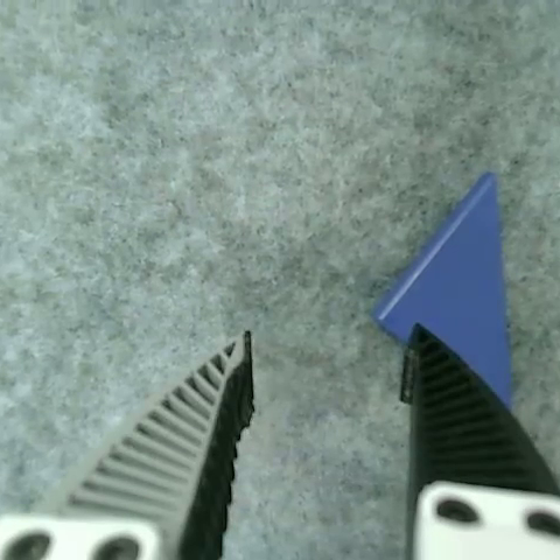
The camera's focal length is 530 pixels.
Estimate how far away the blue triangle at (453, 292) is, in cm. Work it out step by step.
True span ≈ 3.2 cm
Edges: (383, 297), (504, 289)
Span in pixels = √((504 − 383)² + (297 − 289)²) = 121 px
Depth = focal length × true span ÷ span in pixels = 530 × 3.2 ÷ 121 = 14.0 cm
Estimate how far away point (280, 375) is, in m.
0.143
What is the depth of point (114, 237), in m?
0.134
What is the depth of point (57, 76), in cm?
12.9
